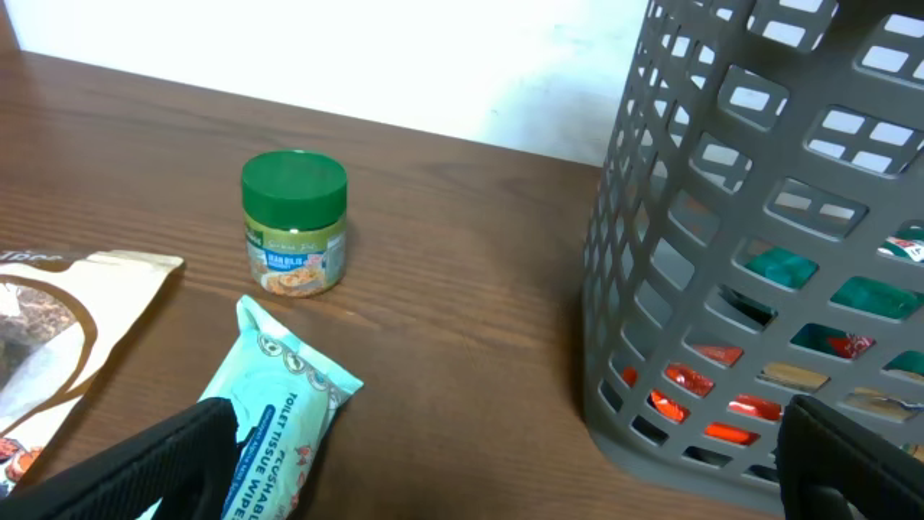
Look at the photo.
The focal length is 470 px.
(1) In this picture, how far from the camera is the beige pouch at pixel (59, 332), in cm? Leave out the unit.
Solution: 25.2
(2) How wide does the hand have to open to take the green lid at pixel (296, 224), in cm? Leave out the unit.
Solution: 6.1
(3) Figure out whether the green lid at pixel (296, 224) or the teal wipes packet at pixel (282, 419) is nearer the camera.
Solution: teal wipes packet
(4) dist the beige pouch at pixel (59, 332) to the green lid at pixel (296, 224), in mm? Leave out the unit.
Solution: 137
